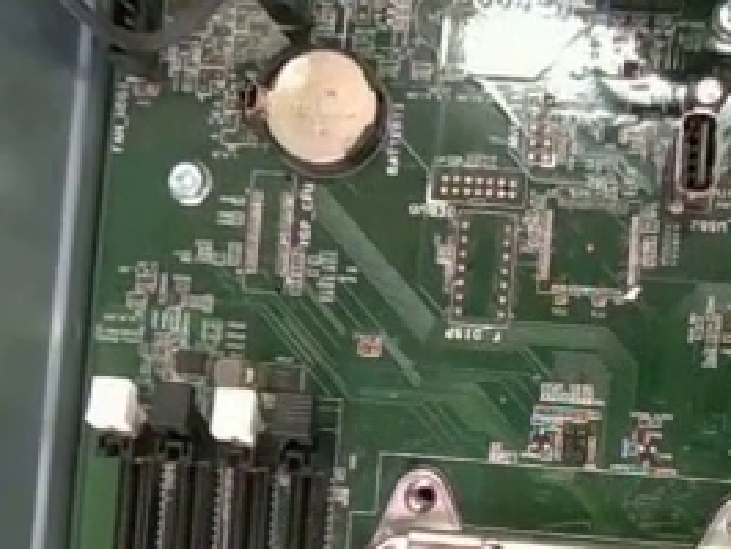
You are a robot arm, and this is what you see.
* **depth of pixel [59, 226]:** 20 cm
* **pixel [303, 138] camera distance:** 19 cm
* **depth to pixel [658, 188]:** 19 cm
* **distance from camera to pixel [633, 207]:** 19 cm
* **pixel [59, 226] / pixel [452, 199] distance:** 7 cm
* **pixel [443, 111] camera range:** 20 cm
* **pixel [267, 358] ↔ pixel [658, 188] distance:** 7 cm
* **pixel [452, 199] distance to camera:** 19 cm
